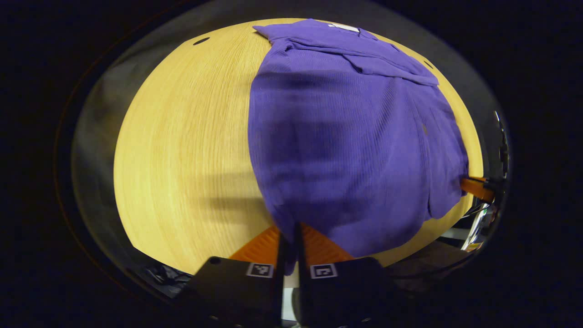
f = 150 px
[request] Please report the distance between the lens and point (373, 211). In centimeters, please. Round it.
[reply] 15 cm
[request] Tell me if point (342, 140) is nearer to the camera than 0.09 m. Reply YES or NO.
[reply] NO
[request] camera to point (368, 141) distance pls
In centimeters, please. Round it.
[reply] 16 cm
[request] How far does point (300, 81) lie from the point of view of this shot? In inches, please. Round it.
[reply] 7 in
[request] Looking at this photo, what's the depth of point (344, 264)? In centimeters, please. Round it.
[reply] 7 cm
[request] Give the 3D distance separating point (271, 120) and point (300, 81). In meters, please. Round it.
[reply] 0.08 m
